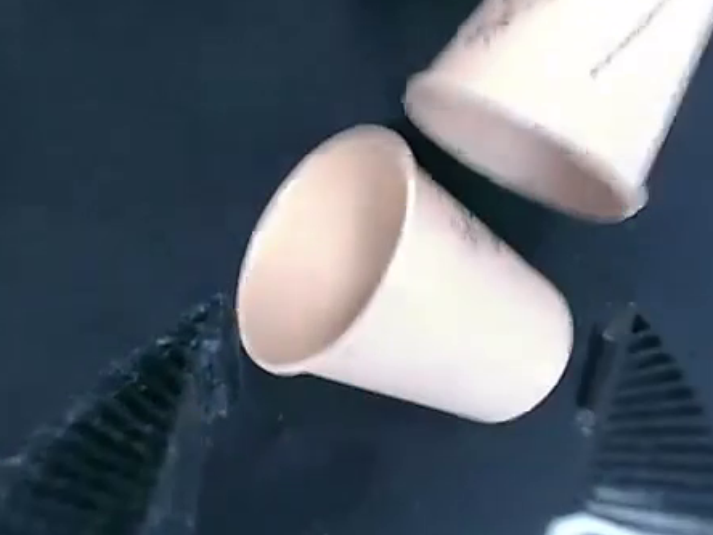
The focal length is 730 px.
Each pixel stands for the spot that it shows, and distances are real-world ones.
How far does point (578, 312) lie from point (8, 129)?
0.226 metres

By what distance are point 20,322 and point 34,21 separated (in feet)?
0.310

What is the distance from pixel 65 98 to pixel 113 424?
0.471ft

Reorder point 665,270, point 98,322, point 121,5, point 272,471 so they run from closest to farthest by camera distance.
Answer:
point 121,5, point 98,322, point 272,471, point 665,270

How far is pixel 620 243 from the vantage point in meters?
0.304

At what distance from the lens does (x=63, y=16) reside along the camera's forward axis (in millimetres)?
202

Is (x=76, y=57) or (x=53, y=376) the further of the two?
(x=53, y=376)

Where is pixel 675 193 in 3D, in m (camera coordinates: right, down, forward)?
(0.128, -0.030, 0.305)

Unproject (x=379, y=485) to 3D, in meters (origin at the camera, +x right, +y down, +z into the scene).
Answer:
(0.009, 0.089, 0.306)

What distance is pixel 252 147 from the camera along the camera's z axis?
236 mm

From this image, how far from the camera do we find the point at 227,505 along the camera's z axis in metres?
0.284

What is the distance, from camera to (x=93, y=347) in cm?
24.1

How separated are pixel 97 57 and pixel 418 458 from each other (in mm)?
200

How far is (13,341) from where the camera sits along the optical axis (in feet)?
0.757

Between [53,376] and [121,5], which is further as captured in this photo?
[53,376]

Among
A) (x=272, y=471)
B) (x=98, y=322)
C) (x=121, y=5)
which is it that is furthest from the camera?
(x=272, y=471)

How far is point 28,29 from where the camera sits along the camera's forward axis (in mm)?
200

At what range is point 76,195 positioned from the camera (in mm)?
221

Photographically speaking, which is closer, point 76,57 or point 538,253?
point 76,57

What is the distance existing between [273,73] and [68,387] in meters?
0.126

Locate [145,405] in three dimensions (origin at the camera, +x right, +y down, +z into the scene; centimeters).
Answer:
(-3.0, 1.9, 10.2)

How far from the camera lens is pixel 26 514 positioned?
0.275ft

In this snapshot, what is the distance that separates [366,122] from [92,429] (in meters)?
0.171
